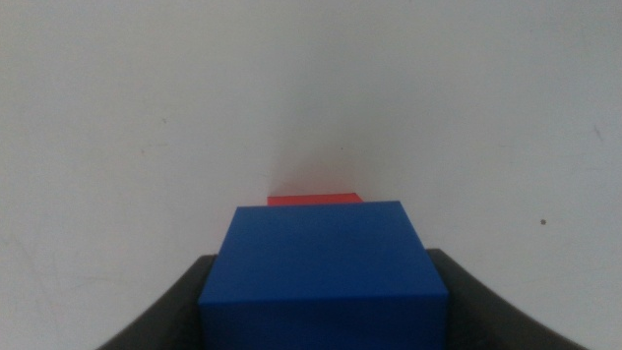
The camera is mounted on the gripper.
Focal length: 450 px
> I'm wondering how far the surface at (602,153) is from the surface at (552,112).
42 mm
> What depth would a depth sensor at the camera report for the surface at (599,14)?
255 mm
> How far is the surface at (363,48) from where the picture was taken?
242 mm
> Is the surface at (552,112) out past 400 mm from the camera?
no
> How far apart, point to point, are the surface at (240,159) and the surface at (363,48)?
90 mm
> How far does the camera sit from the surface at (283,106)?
241 mm
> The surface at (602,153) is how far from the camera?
265 mm
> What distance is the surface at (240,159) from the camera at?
242 mm
